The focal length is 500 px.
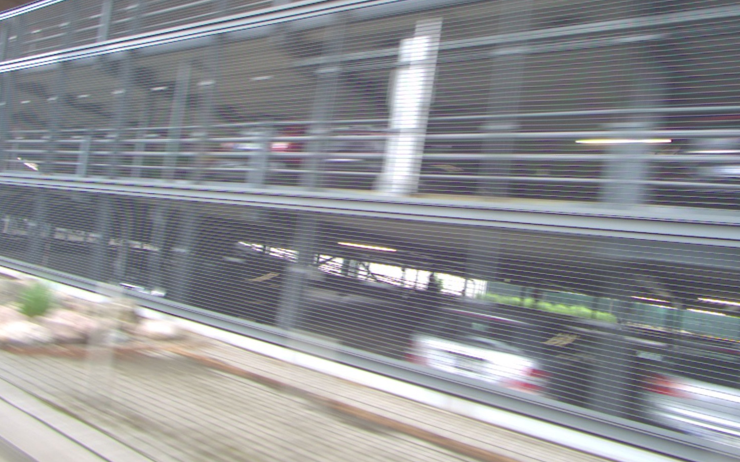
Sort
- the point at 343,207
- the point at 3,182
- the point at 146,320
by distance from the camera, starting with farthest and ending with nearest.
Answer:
the point at 3,182 > the point at 146,320 > the point at 343,207

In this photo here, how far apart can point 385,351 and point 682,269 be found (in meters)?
7.07

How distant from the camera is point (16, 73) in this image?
12.4 m

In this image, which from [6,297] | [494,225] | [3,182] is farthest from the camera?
[3,182]

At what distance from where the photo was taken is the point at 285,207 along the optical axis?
685cm

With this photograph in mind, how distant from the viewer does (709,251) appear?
14.6 ft

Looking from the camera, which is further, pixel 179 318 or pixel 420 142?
pixel 179 318

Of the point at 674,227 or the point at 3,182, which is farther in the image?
the point at 3,182

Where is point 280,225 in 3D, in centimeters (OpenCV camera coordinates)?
(-121, -7, 681)

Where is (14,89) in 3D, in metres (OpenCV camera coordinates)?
(-8.40, -3.20, 12.40)

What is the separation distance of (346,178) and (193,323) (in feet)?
10.6

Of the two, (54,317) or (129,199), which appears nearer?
(54,317)

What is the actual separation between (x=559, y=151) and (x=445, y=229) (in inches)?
65.9

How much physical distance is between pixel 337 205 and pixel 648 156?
3.50 m

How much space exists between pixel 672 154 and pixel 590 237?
996 millimetres

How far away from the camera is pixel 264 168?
7531 millimetres

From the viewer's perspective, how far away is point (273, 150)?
283 inches

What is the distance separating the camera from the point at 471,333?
516 centimetres

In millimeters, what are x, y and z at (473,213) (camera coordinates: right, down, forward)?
(1115, -177, 5346)

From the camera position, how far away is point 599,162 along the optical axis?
5.02m

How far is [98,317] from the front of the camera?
7.03 meters

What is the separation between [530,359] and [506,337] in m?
0.53

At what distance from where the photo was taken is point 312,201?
665 cm
